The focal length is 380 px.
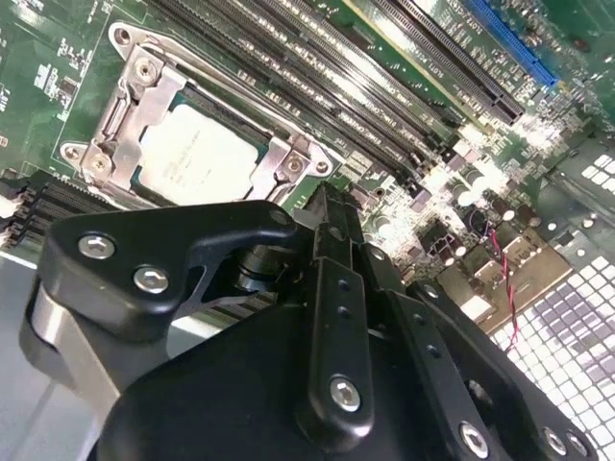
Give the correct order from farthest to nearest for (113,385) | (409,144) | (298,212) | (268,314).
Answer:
(409,144)
(298,212)
(268,314)
(113,385)

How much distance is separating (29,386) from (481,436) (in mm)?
165

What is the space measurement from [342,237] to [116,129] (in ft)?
0.338

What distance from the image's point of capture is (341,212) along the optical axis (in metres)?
0.140

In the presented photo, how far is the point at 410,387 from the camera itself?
7.5 cm

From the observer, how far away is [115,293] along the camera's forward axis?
64mm

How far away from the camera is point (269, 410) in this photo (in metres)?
0.062

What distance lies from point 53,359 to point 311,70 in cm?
12.8

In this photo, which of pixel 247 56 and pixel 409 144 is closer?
pixel 247 56

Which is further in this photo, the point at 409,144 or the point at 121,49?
the point at 409,144

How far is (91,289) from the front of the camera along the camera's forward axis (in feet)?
0.212

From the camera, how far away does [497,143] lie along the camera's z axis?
0.176 meters

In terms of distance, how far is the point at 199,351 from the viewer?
67mm

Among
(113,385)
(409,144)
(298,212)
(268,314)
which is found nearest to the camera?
(113,385)

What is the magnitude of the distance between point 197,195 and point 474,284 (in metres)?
0.146

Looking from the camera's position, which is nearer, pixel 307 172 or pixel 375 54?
pixel 375 54

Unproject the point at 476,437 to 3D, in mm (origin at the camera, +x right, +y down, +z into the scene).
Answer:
(29, 35, 64)

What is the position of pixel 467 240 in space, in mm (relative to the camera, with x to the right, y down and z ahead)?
(86, 6, 201)

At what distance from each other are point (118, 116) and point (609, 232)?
21.6cm

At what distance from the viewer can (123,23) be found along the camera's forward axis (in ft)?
0.449

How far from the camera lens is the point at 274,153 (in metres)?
0.164

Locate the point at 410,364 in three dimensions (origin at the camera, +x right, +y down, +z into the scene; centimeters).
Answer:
(2.2, 2.8, 7.8)

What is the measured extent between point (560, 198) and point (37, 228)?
25.3cm
